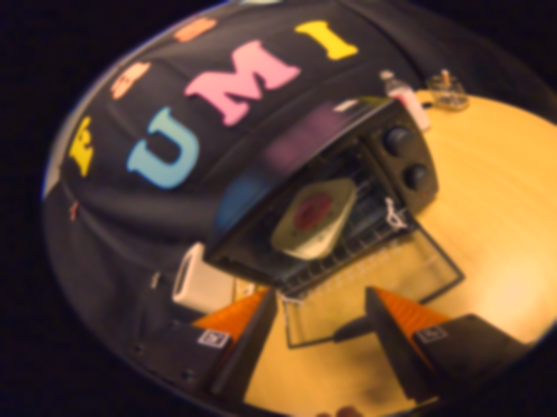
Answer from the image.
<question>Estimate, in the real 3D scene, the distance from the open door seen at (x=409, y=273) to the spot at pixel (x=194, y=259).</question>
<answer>I get 19.6 in.</answer>
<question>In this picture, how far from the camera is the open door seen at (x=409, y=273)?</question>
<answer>Maybe 7.7 in.</answer>
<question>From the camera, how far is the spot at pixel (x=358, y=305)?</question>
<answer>I'd say 8.8 in.</answer>
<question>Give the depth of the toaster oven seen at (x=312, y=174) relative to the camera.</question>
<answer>About 7.3 in.</answer>
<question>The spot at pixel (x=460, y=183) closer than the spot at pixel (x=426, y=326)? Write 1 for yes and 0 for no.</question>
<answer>0</answer>
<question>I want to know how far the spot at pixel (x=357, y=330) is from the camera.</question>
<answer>Around 7.7 in.</answer>
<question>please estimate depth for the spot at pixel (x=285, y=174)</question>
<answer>Roughly 7.8 in.</answer>
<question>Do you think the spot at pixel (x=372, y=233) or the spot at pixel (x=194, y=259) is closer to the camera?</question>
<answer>The spot at pixel (x=372, y=233) sits closer.</answer>
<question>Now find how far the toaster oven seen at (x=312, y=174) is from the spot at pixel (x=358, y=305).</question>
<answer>Somewhere around 8.7 in.</answer>
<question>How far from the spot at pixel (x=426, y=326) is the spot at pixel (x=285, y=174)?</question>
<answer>Roughly 7.6 in in a straight line.</answer>
